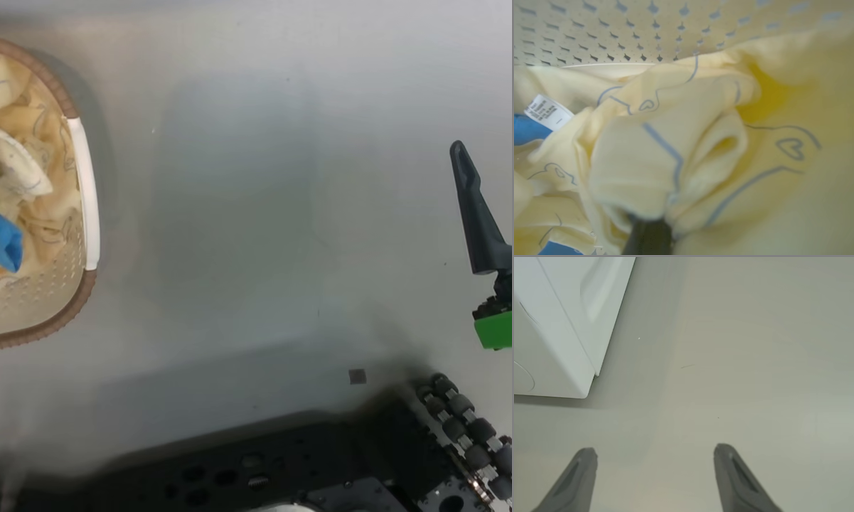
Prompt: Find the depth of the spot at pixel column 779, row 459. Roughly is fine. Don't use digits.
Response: thirty-five centimetres

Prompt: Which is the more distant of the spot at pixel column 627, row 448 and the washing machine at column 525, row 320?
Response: the spot at pixel column 627, row 448

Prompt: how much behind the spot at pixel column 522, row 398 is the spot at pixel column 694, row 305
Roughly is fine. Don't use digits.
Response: nine centimetres

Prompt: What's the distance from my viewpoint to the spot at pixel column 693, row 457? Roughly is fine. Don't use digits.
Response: thirty-six centimetres

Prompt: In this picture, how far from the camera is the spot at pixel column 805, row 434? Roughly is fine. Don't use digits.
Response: thirty-seven centimetres

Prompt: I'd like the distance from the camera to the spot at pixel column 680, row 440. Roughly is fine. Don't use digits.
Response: thirty-seven centimetres

